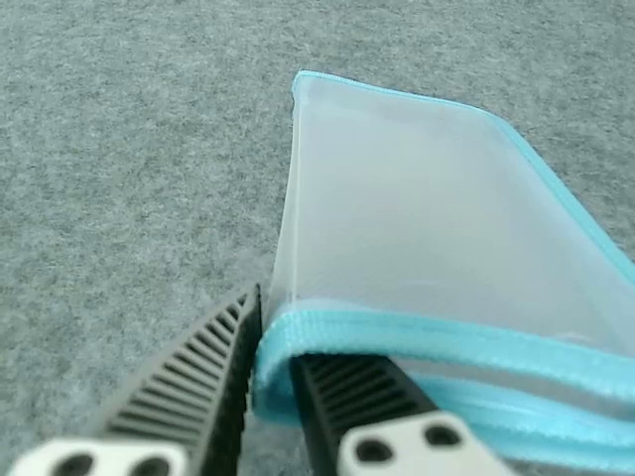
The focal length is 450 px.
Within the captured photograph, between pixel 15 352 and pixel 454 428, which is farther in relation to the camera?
pixel 15 352

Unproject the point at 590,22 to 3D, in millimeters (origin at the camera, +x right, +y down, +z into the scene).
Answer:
(222, -176, 360)

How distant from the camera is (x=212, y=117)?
0.26 metres

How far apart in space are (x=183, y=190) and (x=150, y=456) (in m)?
0.17

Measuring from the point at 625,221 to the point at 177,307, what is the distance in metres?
0.24

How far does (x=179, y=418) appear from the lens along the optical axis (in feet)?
0.27

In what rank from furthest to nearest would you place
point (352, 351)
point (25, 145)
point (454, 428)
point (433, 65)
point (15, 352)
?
point (433, 65) → point (25, 145) → point (15, 352) → point (352, 351) → point (454, 428)

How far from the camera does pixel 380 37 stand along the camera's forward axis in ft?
1.04

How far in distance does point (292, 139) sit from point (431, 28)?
15.6 cm

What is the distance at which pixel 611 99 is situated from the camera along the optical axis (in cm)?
30.7

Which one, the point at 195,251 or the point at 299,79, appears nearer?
the point at 195,251

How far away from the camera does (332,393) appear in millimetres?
88

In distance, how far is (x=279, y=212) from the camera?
227 mm

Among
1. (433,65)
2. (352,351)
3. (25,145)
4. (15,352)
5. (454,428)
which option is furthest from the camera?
(433,65)

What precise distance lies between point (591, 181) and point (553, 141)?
35mm

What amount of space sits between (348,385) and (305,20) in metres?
0.29

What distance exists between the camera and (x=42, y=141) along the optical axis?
0.24 meters

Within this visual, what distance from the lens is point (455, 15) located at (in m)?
0.34

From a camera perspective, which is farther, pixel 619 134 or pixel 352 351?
pixel 619 134

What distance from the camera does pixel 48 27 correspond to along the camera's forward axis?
0.29 m

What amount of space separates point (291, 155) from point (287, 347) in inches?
6.48

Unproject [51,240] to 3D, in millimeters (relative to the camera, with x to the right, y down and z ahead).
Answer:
(-125, 0, 212)

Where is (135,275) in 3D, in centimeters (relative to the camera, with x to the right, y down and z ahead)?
(-8.3, 1.6, 20.5)
